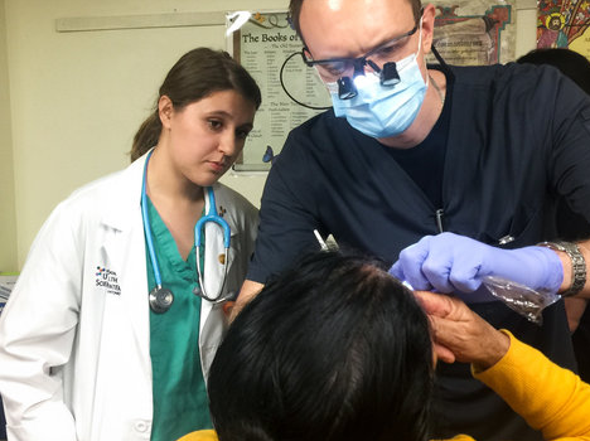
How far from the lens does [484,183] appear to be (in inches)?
43.5

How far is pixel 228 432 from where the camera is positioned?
0.65m

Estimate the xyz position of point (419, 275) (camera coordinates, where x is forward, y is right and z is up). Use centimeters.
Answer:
(87, 20, -9)

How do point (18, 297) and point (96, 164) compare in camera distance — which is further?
point (96, 164)

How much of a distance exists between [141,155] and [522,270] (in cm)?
125

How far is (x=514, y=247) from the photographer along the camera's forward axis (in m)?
1.12

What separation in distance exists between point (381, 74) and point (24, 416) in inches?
43.8

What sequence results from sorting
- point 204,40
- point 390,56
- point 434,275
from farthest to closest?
point 204,40 > point 390,56 > point 434,275

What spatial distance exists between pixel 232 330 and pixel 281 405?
0.41ft

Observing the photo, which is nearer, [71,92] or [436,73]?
[436,73]

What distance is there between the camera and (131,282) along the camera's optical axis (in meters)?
1.41

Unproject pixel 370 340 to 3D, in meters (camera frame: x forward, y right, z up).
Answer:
(0.61, 0.08, -0.13)

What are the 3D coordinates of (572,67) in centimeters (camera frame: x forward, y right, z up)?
(152, 79, 44)

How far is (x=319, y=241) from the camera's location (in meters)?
1.17

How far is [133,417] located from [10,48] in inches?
74.9

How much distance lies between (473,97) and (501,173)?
7.1 inches

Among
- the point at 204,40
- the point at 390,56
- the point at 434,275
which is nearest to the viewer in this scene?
the point at 434,275

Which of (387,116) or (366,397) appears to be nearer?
(366,397)

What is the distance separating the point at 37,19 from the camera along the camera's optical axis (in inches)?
96.9

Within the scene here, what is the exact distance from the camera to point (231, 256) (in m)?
1.56

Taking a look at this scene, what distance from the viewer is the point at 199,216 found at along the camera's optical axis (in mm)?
1585

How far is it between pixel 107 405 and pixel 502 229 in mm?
992

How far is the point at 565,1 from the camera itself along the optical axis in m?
2.07
